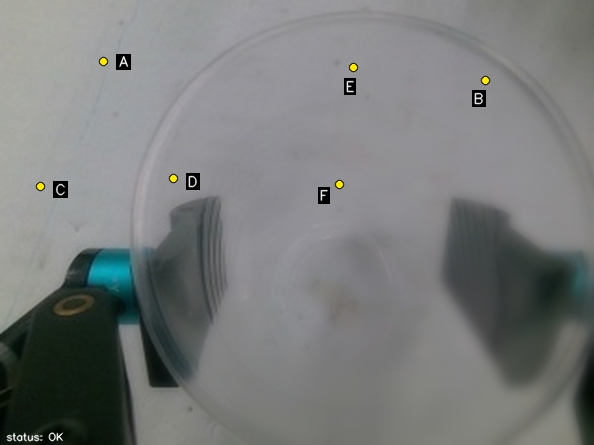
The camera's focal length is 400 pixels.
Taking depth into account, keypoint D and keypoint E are 3.7in apart.
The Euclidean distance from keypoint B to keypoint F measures 3.2in.
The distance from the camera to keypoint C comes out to 6.8in.
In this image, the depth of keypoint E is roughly 7.1in.
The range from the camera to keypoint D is 6.7in.
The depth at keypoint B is 6.9in.
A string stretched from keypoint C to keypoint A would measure 2.6in.
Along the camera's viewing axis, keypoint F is 6.5in out.
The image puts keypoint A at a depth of 7.4in.
